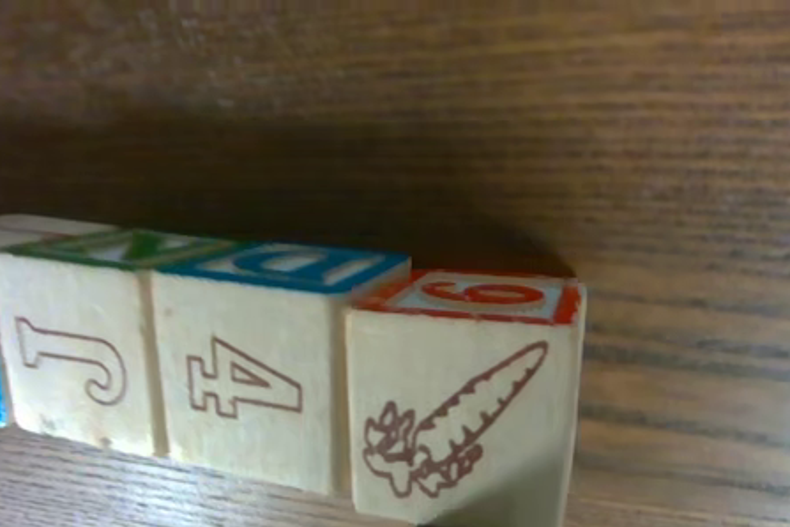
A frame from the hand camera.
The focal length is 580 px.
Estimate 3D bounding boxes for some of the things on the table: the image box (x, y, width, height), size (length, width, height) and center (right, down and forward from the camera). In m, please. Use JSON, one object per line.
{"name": "wooden alphabet block", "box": [152, 242, 256, 251], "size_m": [0.031, 0.030, 0.031], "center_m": [-0.015, 0.013, 0.096]}

